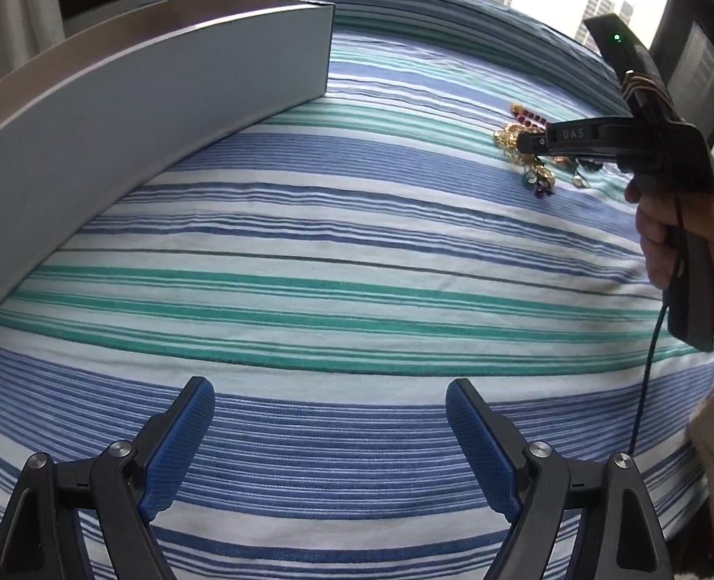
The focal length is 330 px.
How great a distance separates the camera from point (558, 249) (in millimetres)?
212

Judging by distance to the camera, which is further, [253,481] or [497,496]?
[253,481]

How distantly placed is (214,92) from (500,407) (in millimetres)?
261

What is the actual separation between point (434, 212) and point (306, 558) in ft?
0.67

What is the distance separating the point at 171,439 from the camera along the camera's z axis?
0.07 meters

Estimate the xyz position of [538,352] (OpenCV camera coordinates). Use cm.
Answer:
(10.4, 3.5, 16.3)

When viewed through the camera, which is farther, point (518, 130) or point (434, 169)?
point (518, 130)

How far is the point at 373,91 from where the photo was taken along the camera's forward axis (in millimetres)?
295

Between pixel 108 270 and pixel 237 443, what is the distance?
0.399 ft

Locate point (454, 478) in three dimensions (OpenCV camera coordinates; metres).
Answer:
(0.044, 0.082, 0.121)

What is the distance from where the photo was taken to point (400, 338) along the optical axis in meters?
0.15

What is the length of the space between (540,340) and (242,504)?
173 mm

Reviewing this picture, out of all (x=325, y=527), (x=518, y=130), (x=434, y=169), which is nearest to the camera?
(x=325, y=527)

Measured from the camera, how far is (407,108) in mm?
284

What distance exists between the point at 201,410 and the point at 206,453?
0.103 feet

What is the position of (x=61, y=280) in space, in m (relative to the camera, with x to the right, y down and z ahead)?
(-0.175, -0.006, 0.135)

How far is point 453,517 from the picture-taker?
112mm

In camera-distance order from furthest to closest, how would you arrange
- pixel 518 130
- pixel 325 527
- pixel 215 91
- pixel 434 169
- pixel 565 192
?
pixel 518 130
pixel 565 192
pixel 434 169
pixel 215 91
pixel 325 527

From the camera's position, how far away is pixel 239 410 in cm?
12.4

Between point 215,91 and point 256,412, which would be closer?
point 256,412

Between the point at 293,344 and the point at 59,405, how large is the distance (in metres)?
0.13

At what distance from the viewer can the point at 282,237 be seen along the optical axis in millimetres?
175

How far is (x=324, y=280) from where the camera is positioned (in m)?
0.17
